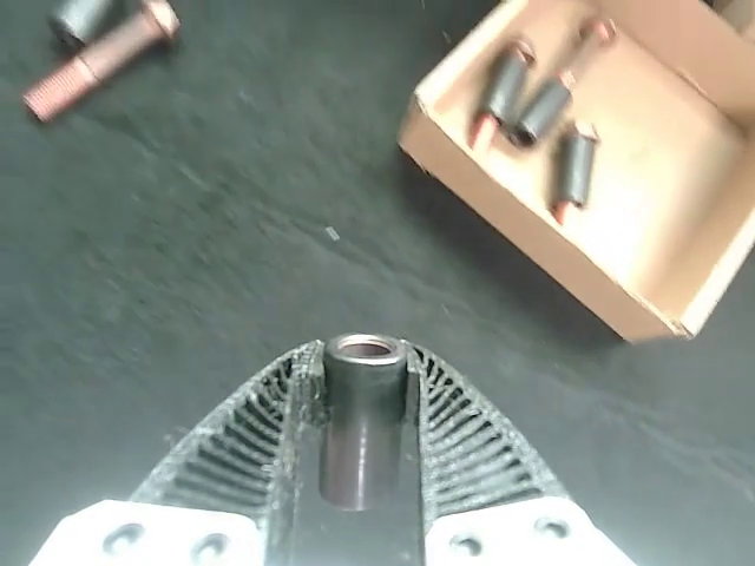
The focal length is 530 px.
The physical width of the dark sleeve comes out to 1.7 centimetres.
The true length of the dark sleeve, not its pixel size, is 4.0 centimetres.
